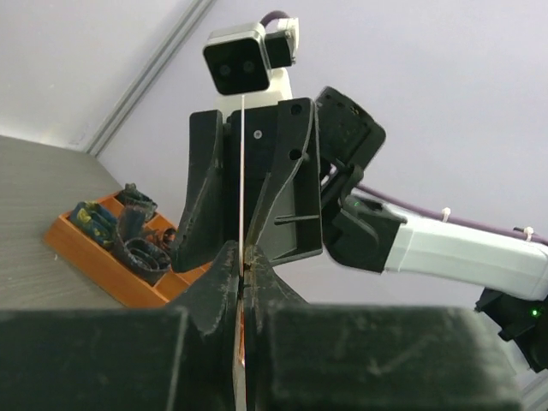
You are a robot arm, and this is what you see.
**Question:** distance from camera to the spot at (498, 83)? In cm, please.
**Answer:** 70.6 cm

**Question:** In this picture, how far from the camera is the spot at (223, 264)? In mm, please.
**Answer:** 116 mm

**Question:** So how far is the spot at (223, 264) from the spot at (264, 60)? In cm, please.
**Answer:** 18.0 cm

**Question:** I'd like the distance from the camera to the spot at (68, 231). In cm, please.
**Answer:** 50.8 cm

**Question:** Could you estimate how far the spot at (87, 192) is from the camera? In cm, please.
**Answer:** 72.5 cm

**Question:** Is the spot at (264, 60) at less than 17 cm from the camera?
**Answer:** no

